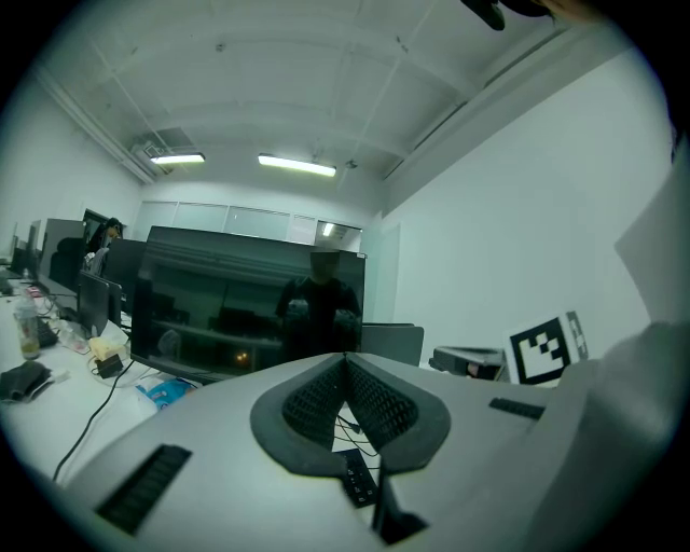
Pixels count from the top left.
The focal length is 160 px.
measured depth of the surface at column 400, row 128:
2.35 meters
measured depth of the surface at column 246, row 254:
0.37 meters
Euclidean the surface at column 360, row 178–the surface at column 246, row 254:
4.20 meters
camera depth of the surface at column 242, row 145:
2.75 meters
the surface at column 360, row 178 depth value:
3.75 meters
nearer of the surface at column 400, row 350 and the surface at column 341, row 175:
The surface at column 400, row 350
spatial distance the surface at column 400, row 350 to the surface at column 211, row 225:
3.97 meters
the surface at column 211, row 225 depth estimate:
2.78 meters
